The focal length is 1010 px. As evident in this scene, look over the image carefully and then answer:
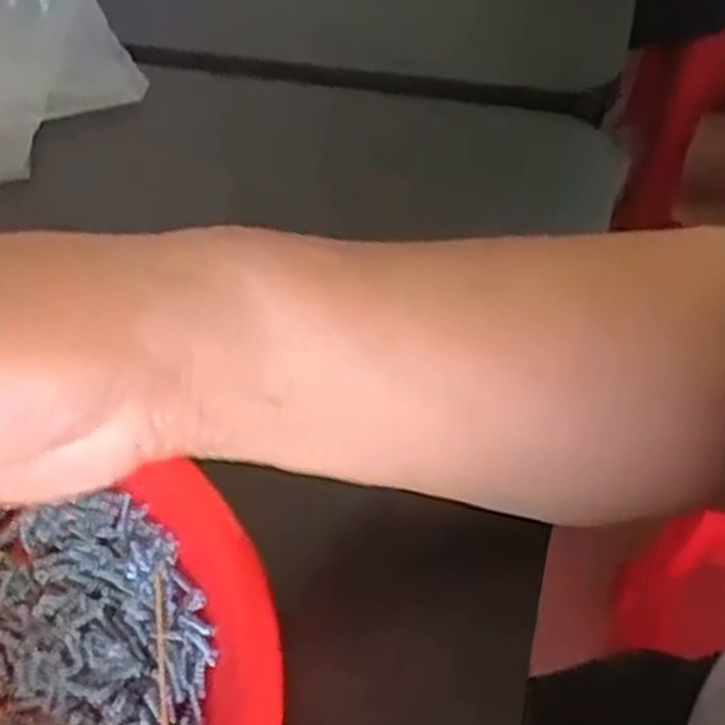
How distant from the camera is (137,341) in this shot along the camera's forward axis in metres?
0.211

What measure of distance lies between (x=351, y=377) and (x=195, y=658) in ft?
0.336

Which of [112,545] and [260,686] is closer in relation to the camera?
[260,686]

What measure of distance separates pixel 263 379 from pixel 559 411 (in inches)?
3.38

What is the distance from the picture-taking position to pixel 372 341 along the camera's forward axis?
0.252 m

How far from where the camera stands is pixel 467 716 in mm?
376

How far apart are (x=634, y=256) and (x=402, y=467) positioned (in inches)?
4.17

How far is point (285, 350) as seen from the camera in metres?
0.236

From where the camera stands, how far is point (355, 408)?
25.8cm

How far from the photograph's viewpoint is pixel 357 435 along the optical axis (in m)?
0.265

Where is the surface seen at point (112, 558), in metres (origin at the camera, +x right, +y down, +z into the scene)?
(-0.079, 0.062, 0.312)

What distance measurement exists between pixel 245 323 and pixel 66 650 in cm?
12.9

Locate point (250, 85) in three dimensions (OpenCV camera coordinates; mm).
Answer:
(-57, -138, 516)

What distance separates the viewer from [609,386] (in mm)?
280

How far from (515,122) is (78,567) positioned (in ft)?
1.017

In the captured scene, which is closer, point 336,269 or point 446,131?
point 336,269

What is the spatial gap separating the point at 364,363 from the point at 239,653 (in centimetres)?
9.8

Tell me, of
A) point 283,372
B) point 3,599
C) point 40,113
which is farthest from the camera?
point 40,113

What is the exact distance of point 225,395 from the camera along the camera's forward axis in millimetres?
237

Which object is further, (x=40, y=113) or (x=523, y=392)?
(x=40, y=113)

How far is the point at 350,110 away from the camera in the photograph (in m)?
0.516

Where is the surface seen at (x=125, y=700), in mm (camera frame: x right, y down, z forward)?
(-69, 99, 284)

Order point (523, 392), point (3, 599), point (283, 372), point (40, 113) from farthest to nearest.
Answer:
1. point (40, 113)
2. point (3, 599)
3. point (523, 392)
4. point (283, 372)
